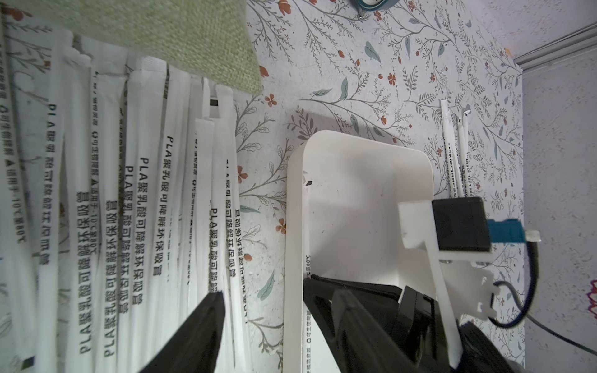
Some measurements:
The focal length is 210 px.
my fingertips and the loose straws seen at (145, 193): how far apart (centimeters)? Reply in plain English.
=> 11.6 cm.
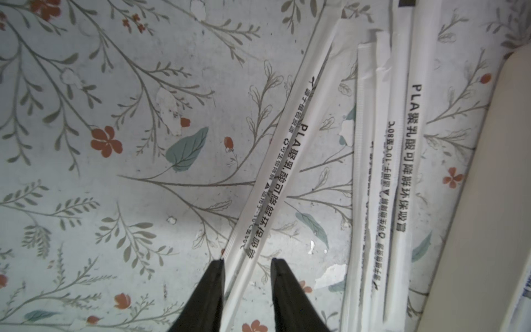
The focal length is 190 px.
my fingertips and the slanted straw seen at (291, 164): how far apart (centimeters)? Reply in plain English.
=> 6.1 cm.
